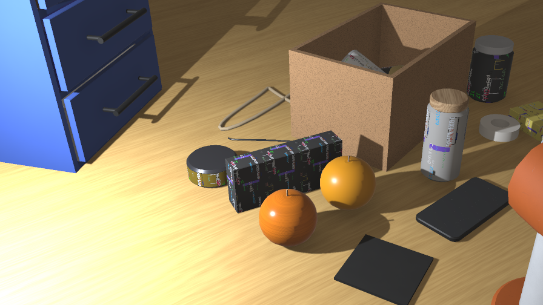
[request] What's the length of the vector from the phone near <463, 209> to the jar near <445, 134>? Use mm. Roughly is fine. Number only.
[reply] 115
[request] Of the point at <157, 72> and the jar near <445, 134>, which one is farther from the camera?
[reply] point at <157, 72>
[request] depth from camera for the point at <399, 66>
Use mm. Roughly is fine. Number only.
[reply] 1085
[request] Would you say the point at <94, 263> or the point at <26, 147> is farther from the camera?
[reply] point at <26, 147>
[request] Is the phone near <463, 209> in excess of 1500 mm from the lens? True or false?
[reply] false
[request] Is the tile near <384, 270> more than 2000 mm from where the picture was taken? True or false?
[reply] false
